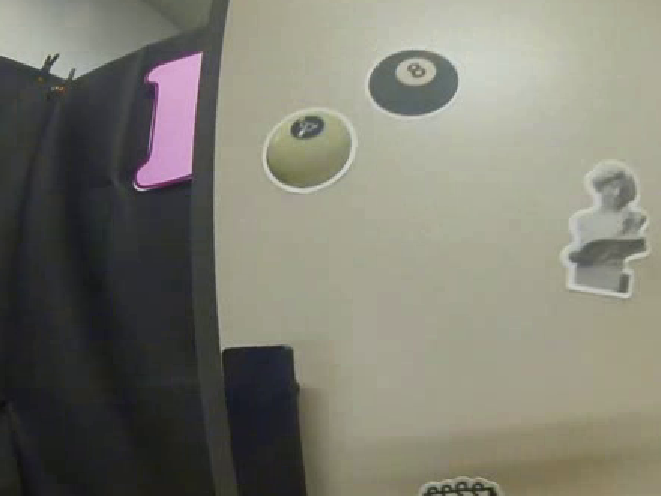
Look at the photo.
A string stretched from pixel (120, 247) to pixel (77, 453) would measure 37.5 cm.
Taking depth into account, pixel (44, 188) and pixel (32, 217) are 6.1 cm apart.
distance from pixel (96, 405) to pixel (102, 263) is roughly 24.6 cm
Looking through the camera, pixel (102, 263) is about 71.5 cm away.
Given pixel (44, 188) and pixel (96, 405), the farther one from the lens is pixel (44, 188).
